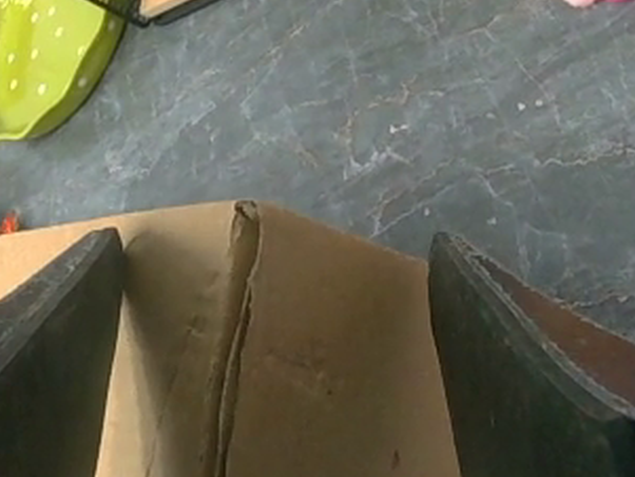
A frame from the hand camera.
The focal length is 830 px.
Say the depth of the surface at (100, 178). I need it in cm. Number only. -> 49.9
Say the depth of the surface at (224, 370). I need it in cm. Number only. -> 12.9
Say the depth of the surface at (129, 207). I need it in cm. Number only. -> 47.1
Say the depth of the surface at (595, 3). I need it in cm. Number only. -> 29.6
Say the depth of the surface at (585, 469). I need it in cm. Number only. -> 7.8
